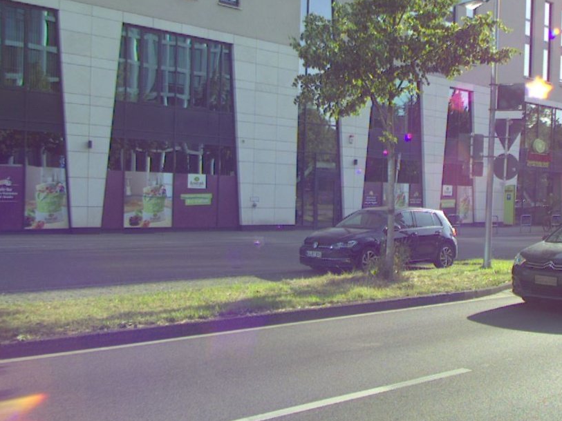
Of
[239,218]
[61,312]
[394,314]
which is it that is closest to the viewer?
[61,312]

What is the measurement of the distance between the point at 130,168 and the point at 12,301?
44.4 ft

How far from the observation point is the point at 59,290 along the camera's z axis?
11.5 m

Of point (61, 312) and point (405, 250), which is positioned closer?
point (61, 312)

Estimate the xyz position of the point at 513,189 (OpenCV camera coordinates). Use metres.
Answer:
(12.50, -1.09, 36.60)

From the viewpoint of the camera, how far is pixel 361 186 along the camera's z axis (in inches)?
1186

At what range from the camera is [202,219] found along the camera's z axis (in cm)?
2533

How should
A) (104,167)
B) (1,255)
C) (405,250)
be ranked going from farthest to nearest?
(104,167) > (1,255) > (405,250)

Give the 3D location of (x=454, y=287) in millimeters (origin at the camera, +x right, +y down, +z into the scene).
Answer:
(2910, 1246, 11438)

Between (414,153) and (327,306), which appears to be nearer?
(327,306)

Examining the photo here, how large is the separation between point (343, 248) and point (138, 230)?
1130 centimetres

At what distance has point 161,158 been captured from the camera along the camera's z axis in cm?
2405

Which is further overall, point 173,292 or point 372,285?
point 372,285

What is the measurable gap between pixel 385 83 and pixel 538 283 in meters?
4.64

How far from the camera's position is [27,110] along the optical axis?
2120cm

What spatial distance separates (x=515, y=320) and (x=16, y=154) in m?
16.7

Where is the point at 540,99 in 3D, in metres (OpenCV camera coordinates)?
(14.95, -6.14, 39.01)

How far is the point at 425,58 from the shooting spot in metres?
12.0

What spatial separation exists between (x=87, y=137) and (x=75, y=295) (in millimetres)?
12150

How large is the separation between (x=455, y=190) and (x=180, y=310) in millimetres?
28281

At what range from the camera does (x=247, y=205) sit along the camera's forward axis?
26.3m

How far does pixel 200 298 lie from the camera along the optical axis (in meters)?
9.56

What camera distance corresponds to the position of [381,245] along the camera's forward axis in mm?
12371
